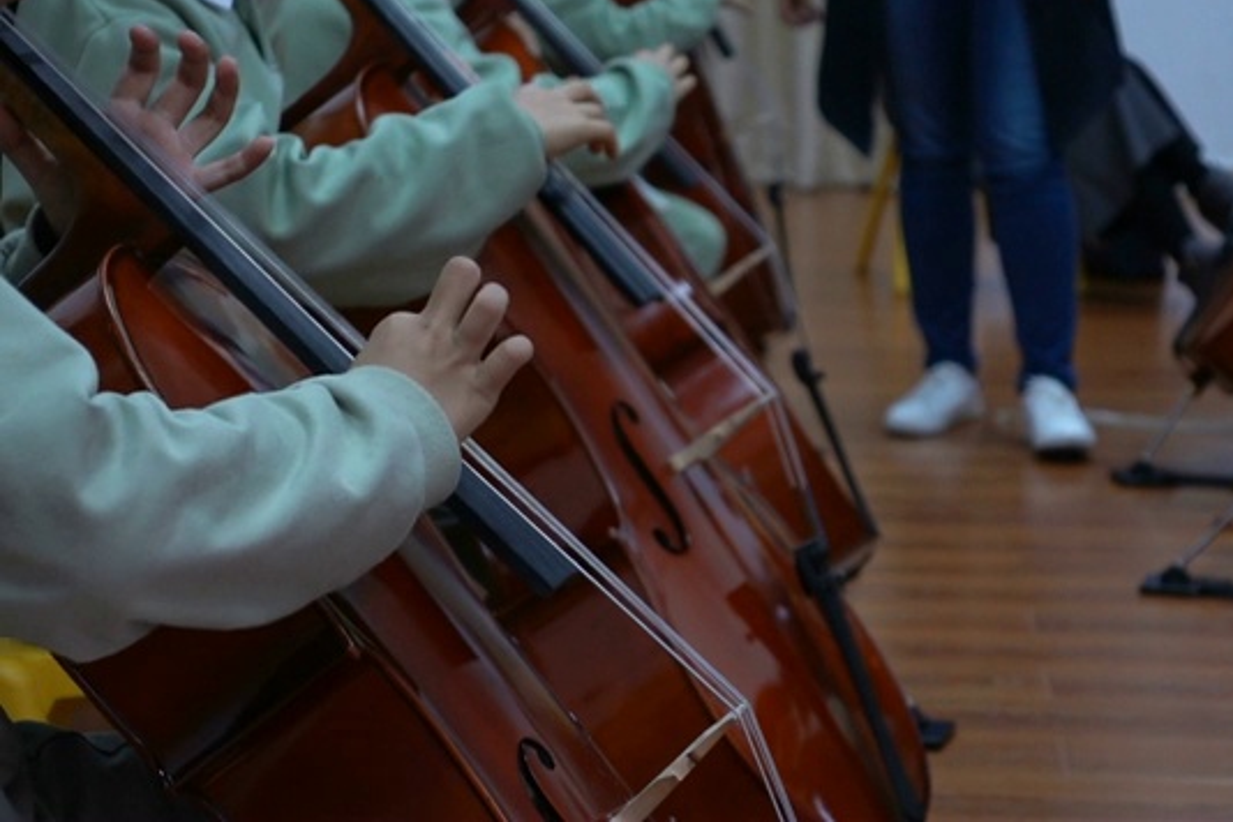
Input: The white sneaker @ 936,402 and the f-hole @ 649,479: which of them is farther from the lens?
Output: white sneaker
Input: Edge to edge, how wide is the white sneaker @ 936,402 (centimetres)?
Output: 8.3
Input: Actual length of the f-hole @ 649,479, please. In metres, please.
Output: 0.137
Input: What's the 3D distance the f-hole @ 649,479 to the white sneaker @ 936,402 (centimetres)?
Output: 181.0
